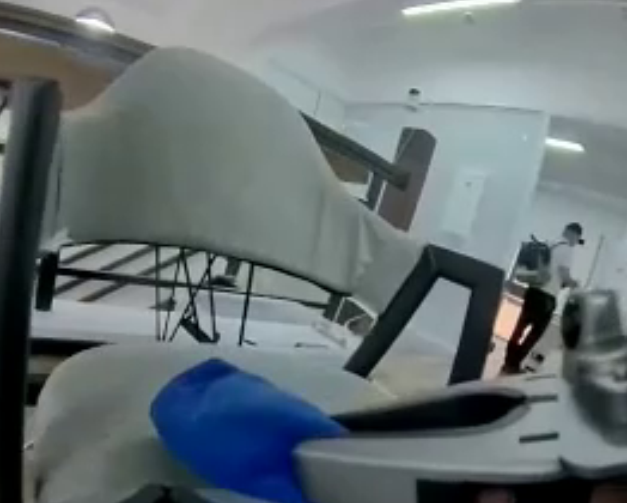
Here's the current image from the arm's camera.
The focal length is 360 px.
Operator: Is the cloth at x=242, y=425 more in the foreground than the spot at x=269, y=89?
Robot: Yes.
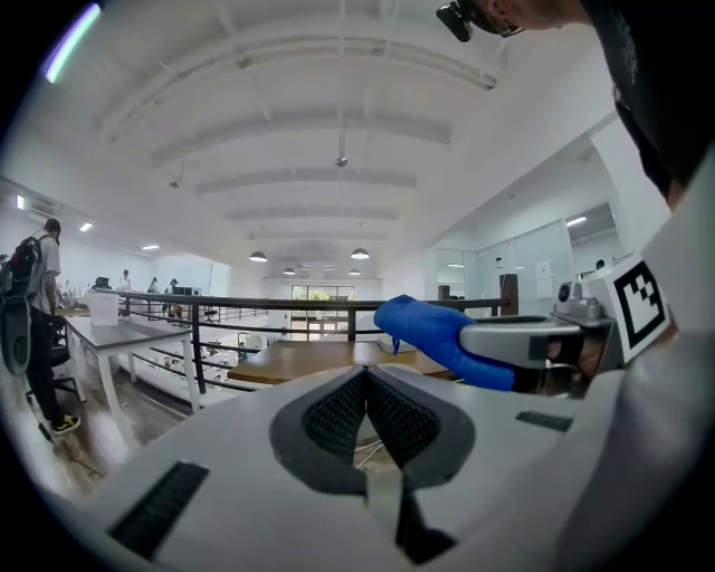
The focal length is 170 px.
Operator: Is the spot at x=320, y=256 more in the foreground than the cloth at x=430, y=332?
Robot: No.
